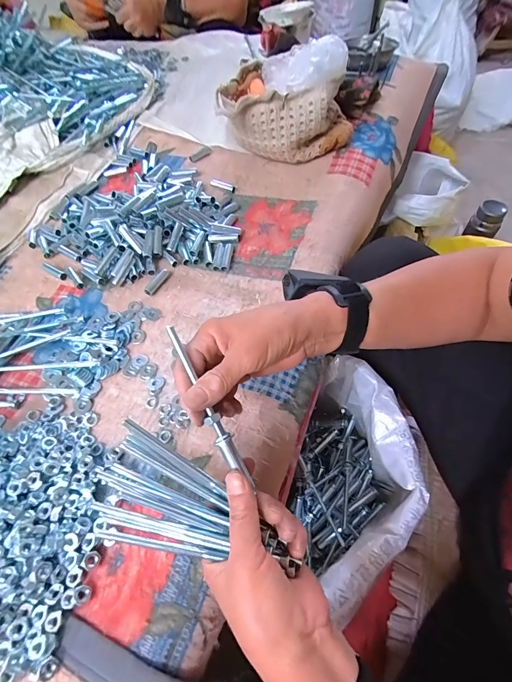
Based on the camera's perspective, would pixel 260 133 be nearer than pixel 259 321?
No

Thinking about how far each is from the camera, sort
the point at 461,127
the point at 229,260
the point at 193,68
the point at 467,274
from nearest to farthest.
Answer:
1. the point at 467,274
2. the point at 229,260
3. the point at 193,68
4. the point at 461,127

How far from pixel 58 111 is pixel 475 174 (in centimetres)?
142.6

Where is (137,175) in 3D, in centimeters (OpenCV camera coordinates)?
(-20.3, -28.2, 59.6)

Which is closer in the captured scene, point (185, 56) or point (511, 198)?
point (185, 56)

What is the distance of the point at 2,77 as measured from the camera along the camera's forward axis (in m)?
0.696

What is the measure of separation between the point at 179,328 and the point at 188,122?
19.59 inches

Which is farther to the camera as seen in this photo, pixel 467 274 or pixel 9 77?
pixel 9 77

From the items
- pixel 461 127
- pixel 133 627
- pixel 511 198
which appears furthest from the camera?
pixel 461 127

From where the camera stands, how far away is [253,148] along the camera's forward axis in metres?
0.576

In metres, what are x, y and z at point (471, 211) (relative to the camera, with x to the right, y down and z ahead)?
(0.820, -0.491, 1.310)

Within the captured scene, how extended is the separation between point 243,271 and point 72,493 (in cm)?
31.9

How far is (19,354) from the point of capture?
41.6 cm

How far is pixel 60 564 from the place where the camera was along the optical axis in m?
0.285

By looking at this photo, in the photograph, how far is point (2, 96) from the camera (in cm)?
70.4

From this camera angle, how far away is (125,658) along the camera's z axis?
0.246m

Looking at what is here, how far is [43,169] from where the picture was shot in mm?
622

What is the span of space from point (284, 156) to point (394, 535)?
55.1cm

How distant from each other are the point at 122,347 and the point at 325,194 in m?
0.365

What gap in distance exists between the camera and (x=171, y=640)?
0.823ft

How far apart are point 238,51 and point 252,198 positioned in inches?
20.70

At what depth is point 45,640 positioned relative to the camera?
0.835 ft

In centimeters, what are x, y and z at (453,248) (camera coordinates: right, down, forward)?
(41.3, -19.2, 71.5)
